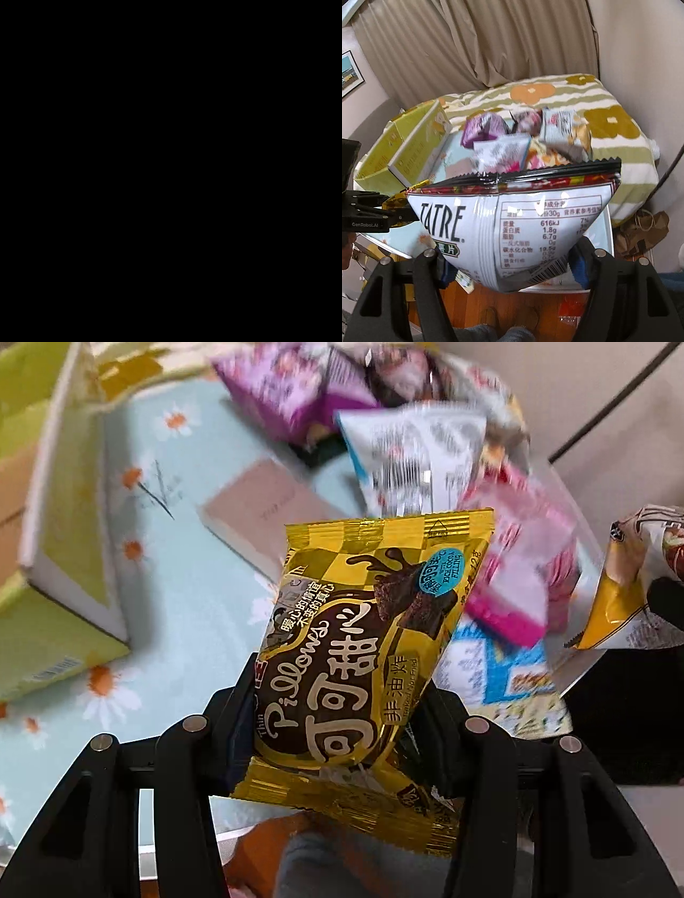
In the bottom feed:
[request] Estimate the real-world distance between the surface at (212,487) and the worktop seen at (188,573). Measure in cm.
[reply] About 7.7 centimetres.
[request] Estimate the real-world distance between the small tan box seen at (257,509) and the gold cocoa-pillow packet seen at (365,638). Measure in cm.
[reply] About 14.8 centimetres.
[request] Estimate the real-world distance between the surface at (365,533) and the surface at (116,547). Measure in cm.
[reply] About 20.1 centimetres.
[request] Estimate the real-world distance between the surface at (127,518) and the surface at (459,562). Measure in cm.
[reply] About 24.1 centimetres.
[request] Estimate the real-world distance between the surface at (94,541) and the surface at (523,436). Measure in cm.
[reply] About 35.5 centimetres.
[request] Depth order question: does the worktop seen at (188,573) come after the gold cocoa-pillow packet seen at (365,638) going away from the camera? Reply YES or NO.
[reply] YES
